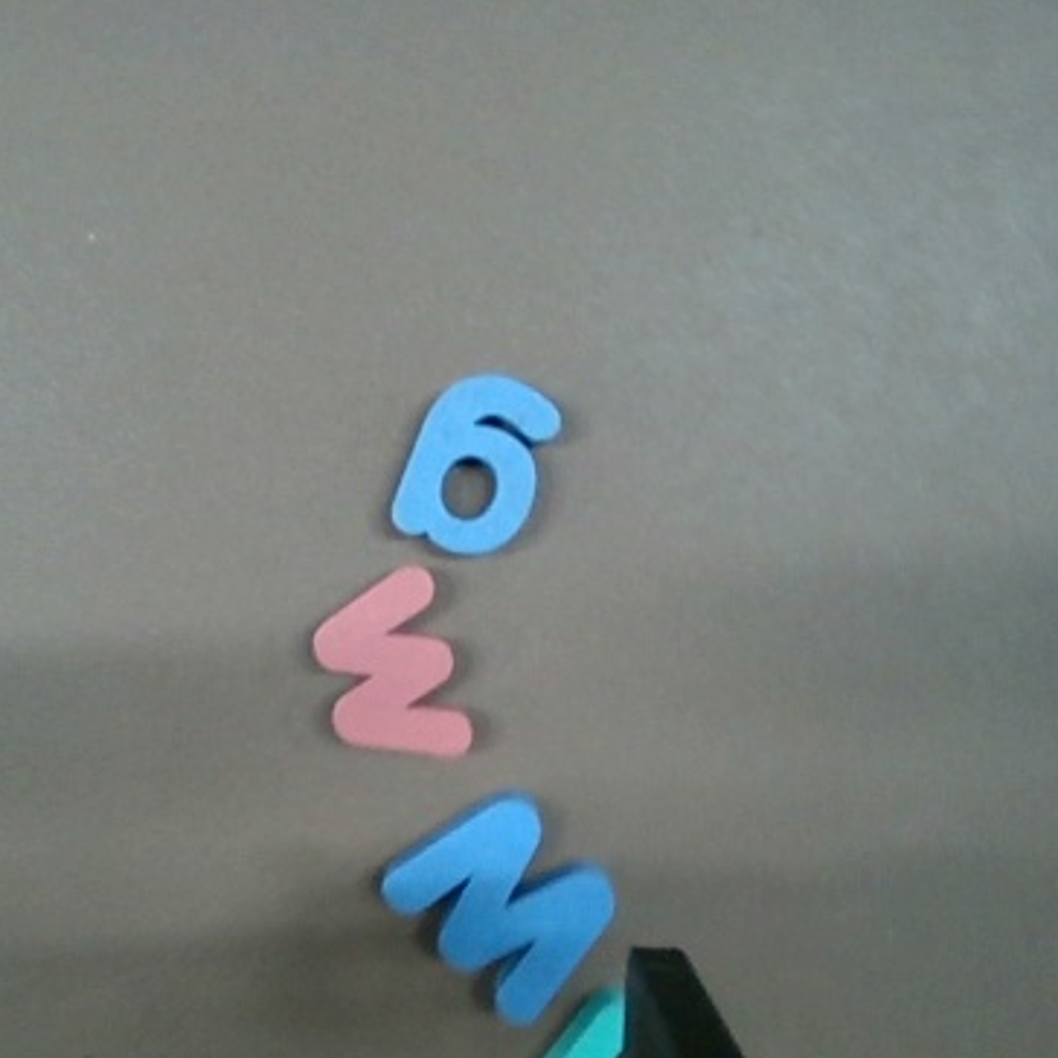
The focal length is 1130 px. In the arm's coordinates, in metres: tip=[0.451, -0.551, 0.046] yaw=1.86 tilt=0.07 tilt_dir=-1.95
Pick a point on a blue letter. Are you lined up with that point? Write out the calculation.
Blue letter: pixel (547, 925)
Where the gripper would land: (329, 889)
Offset right in the picture ≈ 0.042 m
Offset up in the picture ≈ -0.004 m
Picture right, in the arm's axes = (cos(yaw), sin(yaw)) = (cos(1.86), sin(1.86)) = (-0.285, 0.958)
Picture up, in the arm's axes = (-sin(yaw), cos(yaw)) = (-0.958, -0.285)
Move = offset right * picture right + offset up * picture up = 0.042 * (-0.285, 0.958) + (-0.004) * (-0.958, -0.285) = (-0.008, 0.041) m
Goal = tip + move = (0.451, -0.551) + (-0.008, 0.041) = (0.443, -0.510) m
Distance to move = sqrt((-0.008)^2 + 0.041^2) = 0.042 m
Lined up (within 0.02 m)? 0.042 >= 0.02, so no
